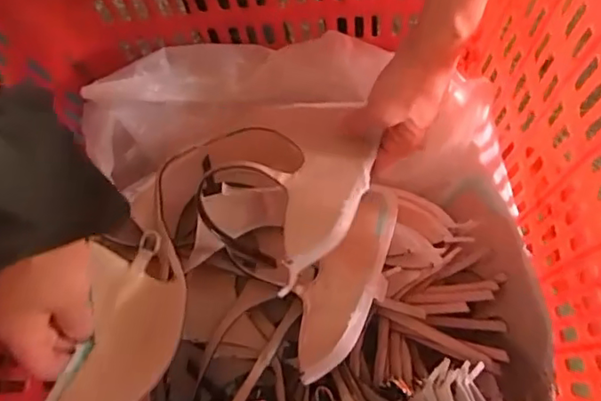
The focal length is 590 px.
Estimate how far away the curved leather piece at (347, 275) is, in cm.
49.7
